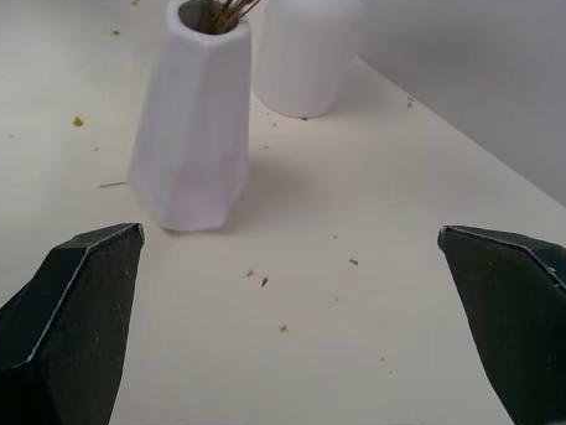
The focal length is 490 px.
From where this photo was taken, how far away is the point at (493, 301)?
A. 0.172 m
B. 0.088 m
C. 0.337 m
B. 0.088 m
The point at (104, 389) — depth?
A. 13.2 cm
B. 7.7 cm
B. 7.7 cm
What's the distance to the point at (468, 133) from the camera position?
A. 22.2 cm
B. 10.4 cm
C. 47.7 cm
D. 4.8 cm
C. 47.7 cm
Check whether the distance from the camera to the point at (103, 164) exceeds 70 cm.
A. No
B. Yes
A. No
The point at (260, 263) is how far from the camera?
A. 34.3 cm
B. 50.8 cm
A. 34.3 cm
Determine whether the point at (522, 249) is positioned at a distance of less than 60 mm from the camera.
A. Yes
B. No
B. No
